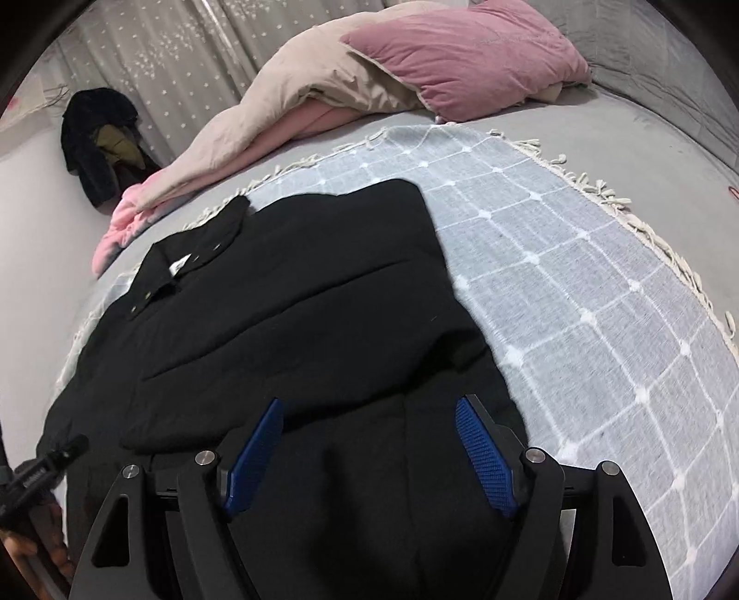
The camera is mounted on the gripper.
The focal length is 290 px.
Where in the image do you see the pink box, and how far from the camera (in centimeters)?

I can't spot any pink box.

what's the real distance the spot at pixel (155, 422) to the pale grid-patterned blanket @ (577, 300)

about 35.3 cm

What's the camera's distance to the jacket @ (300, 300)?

about 19.1 cm

